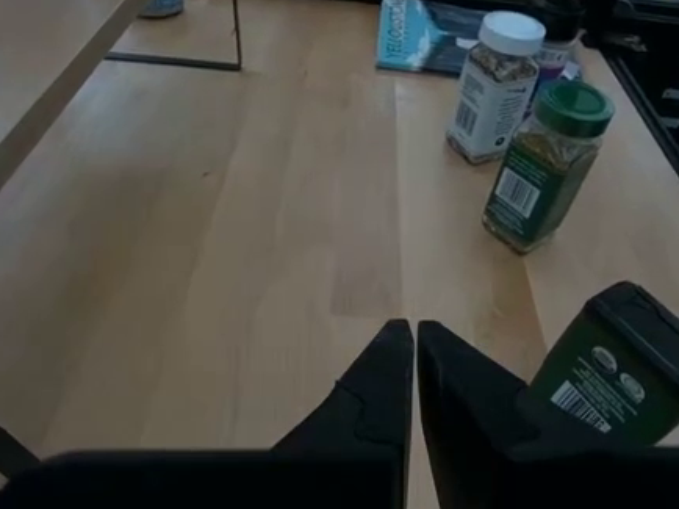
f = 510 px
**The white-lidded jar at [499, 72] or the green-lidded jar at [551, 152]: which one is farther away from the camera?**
I'd go with the white-lidded jar.

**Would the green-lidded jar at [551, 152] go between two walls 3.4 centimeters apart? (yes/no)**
No.

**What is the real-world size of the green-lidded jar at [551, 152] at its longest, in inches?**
Around 4.3 inches, longest side.

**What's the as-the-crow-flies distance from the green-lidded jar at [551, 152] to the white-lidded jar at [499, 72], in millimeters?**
The distance is about 96 millimeters.

